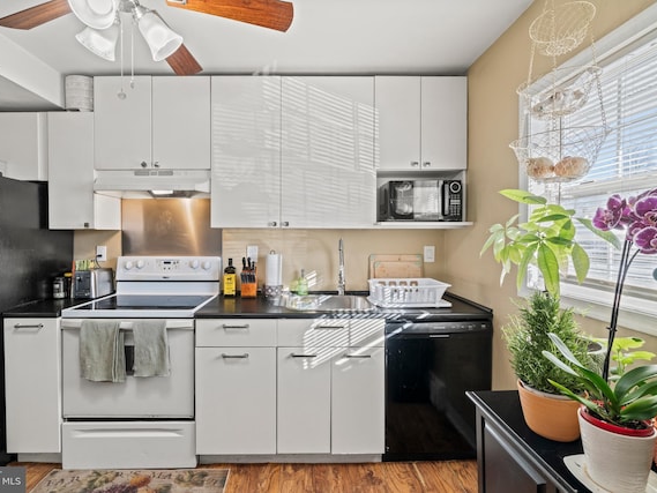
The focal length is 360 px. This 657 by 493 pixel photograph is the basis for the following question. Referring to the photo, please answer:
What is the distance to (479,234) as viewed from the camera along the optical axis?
2368 millimetres

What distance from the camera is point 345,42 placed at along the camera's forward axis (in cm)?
214

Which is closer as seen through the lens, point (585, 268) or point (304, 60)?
point (585, 268)

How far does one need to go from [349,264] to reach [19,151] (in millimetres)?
2384

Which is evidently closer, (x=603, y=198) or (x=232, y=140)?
(x=603, y=198)

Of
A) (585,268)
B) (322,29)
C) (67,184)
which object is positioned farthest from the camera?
(67,184)

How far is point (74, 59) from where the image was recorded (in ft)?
7.27

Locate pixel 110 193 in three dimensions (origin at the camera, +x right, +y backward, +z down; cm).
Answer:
(-153, -250, -37)

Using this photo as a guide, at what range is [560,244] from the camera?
98 cm

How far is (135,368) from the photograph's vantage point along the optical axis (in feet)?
6.61

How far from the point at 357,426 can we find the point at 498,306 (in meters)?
1.07

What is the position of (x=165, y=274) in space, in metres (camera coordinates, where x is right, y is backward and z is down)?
(-1.21, -2.65, 0.21)

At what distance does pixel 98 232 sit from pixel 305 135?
1732 millimetres

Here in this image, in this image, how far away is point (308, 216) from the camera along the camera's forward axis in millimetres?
2471

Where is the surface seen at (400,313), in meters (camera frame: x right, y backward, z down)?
(0.41, -2.14, 0.39)

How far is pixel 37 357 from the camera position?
2.04m

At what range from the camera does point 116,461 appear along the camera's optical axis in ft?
6.74

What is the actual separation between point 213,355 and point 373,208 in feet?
4.53

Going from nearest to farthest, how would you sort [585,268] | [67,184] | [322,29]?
[585,268]
[322,29]
[67,184]

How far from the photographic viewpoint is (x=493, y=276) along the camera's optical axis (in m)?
2.18

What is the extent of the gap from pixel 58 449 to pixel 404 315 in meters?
2.15

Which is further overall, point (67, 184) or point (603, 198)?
point (67, 184)

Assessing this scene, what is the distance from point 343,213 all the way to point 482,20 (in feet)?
4.30
